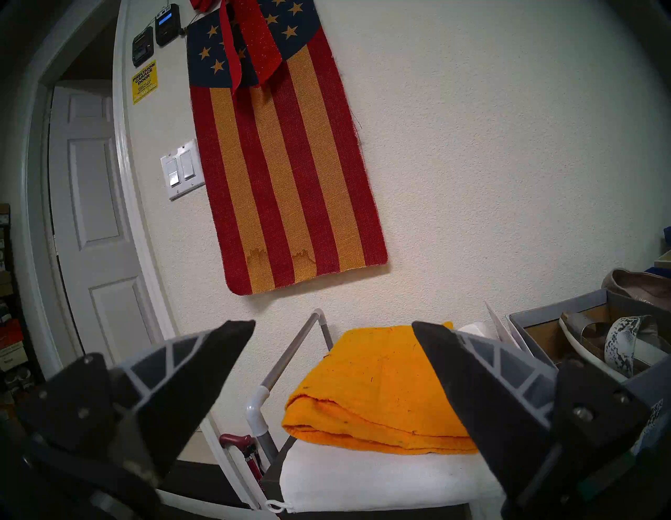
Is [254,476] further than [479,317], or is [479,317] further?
[254,476]

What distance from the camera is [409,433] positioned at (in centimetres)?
18.3

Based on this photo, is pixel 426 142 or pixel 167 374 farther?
pixel 426 142

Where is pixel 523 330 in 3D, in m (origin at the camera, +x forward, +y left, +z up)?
(0.350, -0.286, -0.109)

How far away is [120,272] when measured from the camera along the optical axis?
3.686 feet

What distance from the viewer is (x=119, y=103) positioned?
0.587 m

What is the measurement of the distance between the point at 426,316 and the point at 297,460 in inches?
14.25

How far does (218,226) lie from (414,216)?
40.1 cm

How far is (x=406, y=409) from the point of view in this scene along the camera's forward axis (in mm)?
198

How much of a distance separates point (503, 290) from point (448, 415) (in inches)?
14.03

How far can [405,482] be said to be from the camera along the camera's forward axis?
0.511 feet

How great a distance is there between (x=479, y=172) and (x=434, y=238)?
0.473ft

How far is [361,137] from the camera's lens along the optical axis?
0.479 metres

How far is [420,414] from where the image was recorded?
0.191 meters

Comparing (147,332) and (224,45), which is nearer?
(224,45)

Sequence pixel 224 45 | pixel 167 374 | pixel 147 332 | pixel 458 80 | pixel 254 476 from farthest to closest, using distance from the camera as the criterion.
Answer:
pixel 147 332 > pixel 254 476 > pixel 224 45 > pixel 458 80 > pixel 167 374

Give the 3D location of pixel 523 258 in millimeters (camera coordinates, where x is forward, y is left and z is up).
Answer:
(438, -353, -1)

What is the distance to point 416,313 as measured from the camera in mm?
490

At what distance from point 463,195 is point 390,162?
5.84 inches

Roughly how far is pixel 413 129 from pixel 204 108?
0.456 metres

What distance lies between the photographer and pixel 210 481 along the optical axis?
72.4cm

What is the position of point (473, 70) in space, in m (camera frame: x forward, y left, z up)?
(0.420, -0.266, 0.358)

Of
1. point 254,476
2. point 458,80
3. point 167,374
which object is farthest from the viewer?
point 254,476
